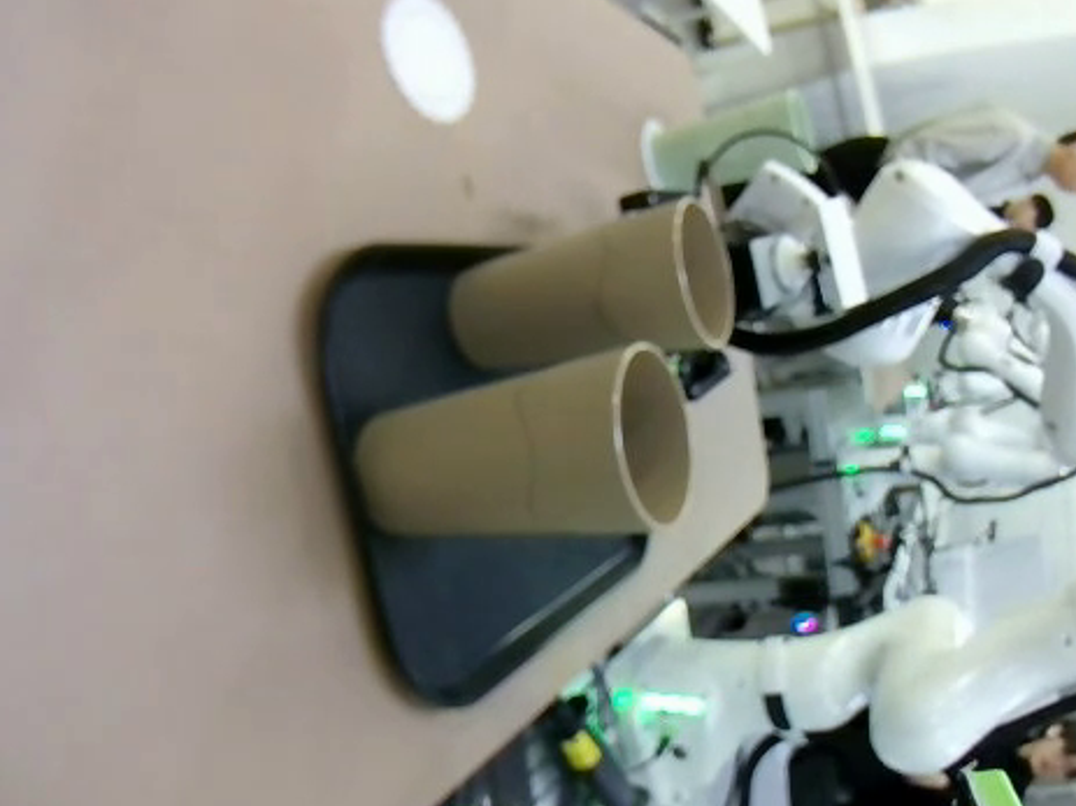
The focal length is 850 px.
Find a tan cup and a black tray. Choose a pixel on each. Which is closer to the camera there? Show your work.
Tan cup: at (647, 275), depth ≈ 43.5 cm
Black tray: at (465, 605), depth ≈ 49.5 cm
Depths: 43.5 < 49.5
Closer: tan cup
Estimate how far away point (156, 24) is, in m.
0.298
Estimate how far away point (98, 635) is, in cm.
27.5
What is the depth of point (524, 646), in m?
0.539
